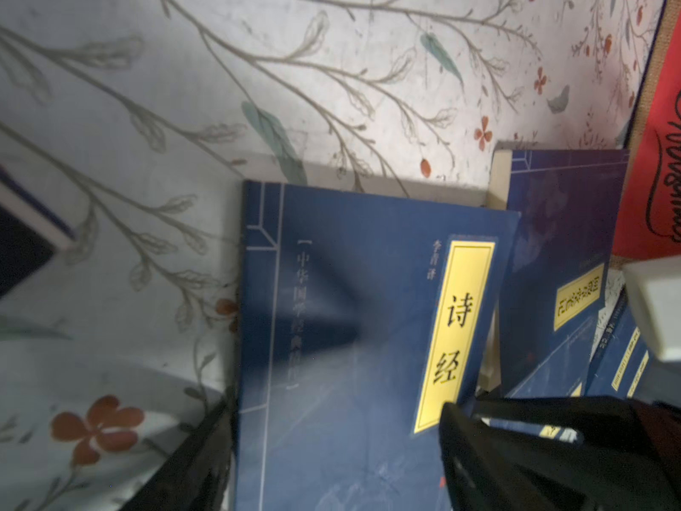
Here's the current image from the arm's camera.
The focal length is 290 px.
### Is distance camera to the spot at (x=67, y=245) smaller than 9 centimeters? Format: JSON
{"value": true}

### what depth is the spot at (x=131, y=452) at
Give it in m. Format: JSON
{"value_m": 0.081}

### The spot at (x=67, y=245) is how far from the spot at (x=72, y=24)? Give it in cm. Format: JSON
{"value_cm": 4.3}

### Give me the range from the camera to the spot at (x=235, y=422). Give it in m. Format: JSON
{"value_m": 0.090}

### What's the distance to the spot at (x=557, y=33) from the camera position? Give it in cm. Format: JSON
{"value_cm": 15.7}

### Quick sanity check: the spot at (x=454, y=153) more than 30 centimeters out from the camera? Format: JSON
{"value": false}

